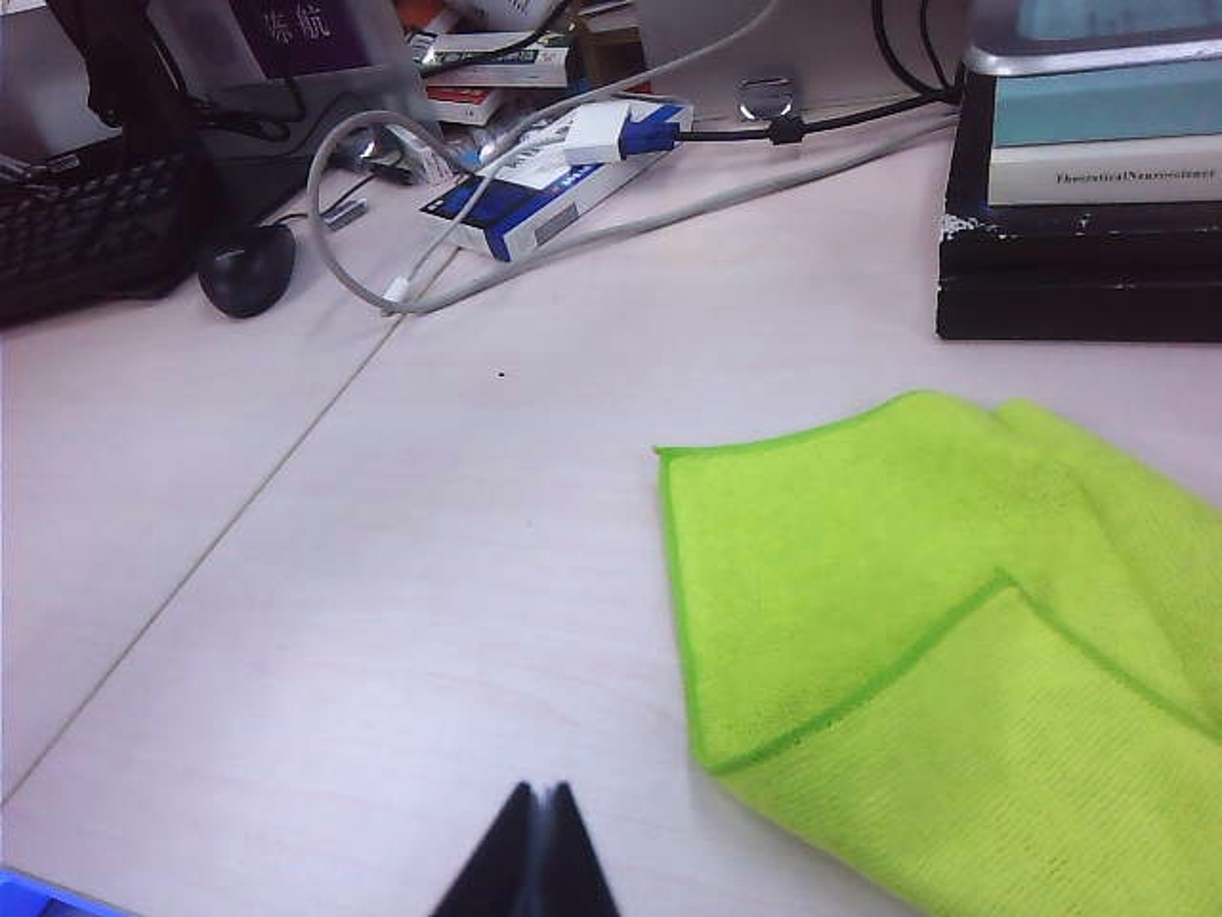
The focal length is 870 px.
[request] Of the black computer mouse seen at (249, 268) and the lime-green rag seen at (1028, 648), how many sit further right in the photo than the lime-green rag seen at (1028, 648): none or one?
[reply] none
[request] Trimming a strip off just one side edge, which side, left or right, would you crop to cut out the lime-green rag seen at (1028, 648) but keep the black computer mouse seen at (249, 268)?
[reply] right
[request] If you swept your eyes down from the top edge of the picture, which of the lime-green rag seen at (1028, 648) or the black computer mouse seen at (249, 268) would you come to first?
[reply] the black computer mouse
[request] If a depth map placed the lime-green rag seen at (1028, 648) at the distance where the black computer mouse seen at (249, 268) really is, would the mapped distance for the lime-green rag seen at (1028, 648) be too high or too low?
[reply] too high
